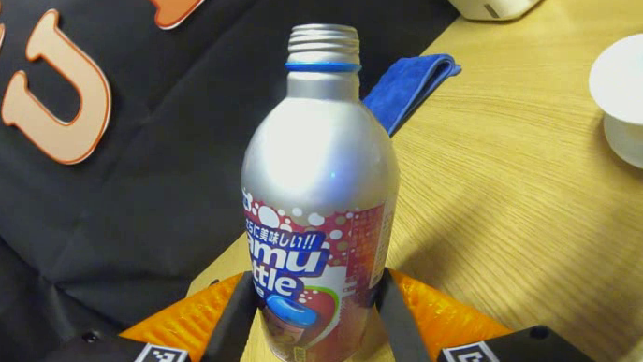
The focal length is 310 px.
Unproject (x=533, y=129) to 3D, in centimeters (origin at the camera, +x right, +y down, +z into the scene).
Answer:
(17.9, -4.4, 20.2)

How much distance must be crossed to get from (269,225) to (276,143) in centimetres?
3.2

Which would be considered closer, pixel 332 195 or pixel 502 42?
pixel 332 195

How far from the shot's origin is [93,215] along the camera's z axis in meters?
0.512

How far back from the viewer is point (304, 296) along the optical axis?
10.8 cm

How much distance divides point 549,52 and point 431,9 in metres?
0.349

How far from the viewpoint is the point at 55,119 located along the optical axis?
0.419 meters

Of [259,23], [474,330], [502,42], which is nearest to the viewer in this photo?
[474,330]

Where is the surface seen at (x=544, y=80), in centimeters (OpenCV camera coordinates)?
(22.2, -10.5, 21.9)

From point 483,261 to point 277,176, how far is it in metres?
0.155

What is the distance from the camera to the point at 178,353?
7.0cm

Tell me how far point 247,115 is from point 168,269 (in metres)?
0.453

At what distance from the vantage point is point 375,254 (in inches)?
4.37

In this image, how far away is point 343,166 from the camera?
91mm

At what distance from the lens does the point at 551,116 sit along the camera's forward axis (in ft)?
0.627

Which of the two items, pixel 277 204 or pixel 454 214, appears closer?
pixel 277 204

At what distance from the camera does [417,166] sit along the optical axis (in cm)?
29.9

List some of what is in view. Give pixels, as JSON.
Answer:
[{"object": "silver water bottle", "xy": [318, 177]}]
